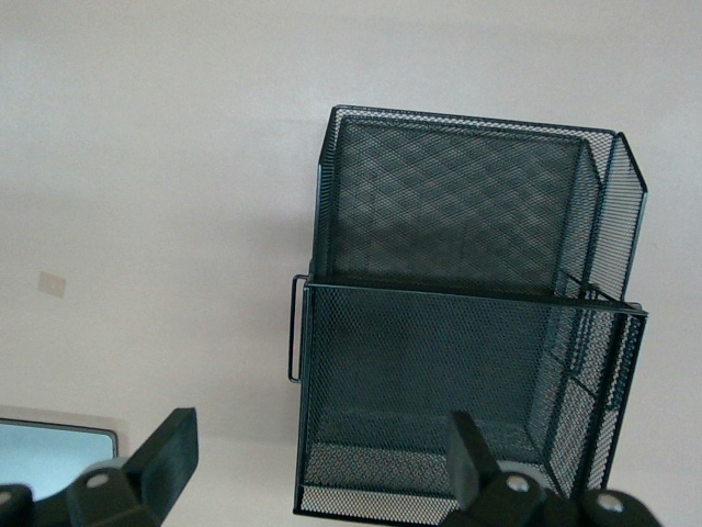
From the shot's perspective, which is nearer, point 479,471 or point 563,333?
point 479,471

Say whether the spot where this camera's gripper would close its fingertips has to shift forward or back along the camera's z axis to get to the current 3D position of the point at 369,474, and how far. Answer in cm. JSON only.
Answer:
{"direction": "forward", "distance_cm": 22.2}

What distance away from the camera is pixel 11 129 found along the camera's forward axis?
440mm

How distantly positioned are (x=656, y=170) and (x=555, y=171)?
0.337ft

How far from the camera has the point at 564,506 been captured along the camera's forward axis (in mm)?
103

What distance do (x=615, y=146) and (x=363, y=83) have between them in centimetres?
23.4

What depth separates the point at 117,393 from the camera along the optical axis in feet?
1.64

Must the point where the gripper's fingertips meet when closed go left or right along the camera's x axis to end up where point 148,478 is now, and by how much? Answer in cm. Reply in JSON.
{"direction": "left", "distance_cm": 4.5}

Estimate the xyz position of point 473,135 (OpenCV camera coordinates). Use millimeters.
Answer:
(119, -129, 422)

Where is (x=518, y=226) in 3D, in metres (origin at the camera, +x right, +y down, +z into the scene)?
(0.170, -0.040, 0.439)

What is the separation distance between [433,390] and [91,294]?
40.1 centimetres

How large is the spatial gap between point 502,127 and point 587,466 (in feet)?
1.03

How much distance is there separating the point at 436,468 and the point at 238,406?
0.23m

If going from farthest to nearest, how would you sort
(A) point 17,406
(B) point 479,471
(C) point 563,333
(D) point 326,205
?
(A) point 17,406, (C) point 563,333, (D) point 326,205, (B) point 479,471

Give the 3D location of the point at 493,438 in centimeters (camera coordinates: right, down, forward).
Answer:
(15.7, 19.5, 47.5)

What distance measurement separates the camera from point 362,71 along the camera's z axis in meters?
0.42

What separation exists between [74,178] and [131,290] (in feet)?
0.43

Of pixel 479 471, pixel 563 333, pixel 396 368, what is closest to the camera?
pixel 479 471

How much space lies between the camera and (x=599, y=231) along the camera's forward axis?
0.37 meters

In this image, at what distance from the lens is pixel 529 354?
1.524 ft

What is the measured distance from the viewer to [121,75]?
0.42 meters

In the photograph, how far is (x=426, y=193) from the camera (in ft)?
1.43

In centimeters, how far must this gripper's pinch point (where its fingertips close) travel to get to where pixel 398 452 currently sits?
30.0

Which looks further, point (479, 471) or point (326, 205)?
point (326, 205)

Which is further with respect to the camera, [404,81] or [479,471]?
[404,81]

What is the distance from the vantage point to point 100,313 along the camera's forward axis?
1.573 feet

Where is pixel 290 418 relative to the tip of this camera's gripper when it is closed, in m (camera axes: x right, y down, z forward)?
(-0.064, 0.121, 0.334)
